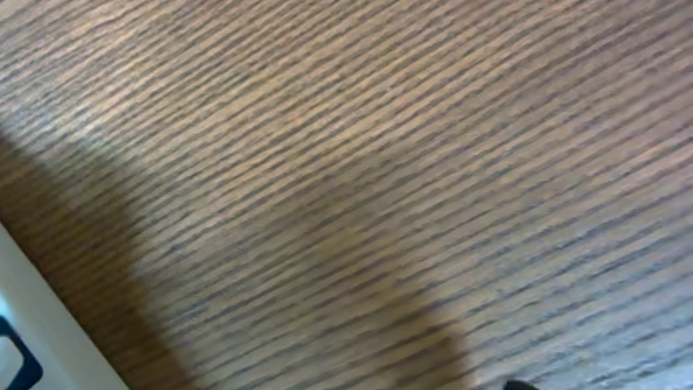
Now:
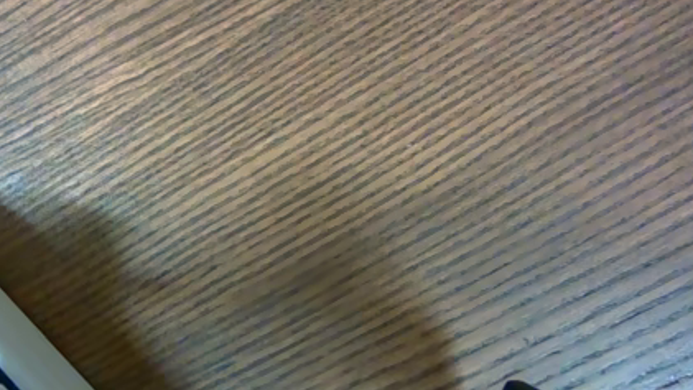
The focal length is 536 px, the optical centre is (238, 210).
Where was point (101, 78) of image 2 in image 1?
[79, 20]
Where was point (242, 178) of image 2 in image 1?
[217, 123]
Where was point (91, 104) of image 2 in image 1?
[68, 47]
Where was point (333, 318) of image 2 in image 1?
[306, 265]
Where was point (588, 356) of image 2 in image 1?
[565, 307]
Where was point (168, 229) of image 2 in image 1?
[143, 175]
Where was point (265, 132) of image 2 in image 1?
[241, 76]
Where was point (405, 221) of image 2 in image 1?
[382, 167]
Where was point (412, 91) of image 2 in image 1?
[393, 33]
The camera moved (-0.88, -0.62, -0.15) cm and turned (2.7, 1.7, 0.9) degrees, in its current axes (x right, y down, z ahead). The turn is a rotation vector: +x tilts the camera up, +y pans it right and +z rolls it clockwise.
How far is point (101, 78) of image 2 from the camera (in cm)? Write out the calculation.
In image 1: (79, 20)
Lens distortion: small
Without the rotation = (79, 20) rotated by (-2.7, -1.7, -0.9) degrees = (61, 49)
Parallax in x = 61 - 101 = -40 px
Pixels from centre = 61 - 238 = -177 px
Depth = (focal length · move right - pixels from centre · move ahead) / parallax = (536 · (-0.88) - (-177) · (-0.15)) / (-40) = (-471.68 - 26.55) / (-40) = -498.23 / (-40) = 12.5 cm
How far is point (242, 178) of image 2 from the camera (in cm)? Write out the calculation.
In image 1: (217, 123)
Lens distortion: small
Without the rotation = (217, 123) rotated by (-2.7, -1.7, -0.9) degrees = (200, 149)
Parallax in x = 200 - 242 = -42 px
Pixels from centre = 200 - 238 = -38 px
Depth = (focal length · move right - pixels from centre · move ahead) / parallax = (536 · (-0.88) - (-38) · (-0.15)) / (-42) = (-471.68 - 5.7) / (-42) = -477.38 / (-42) = 11.4 cm
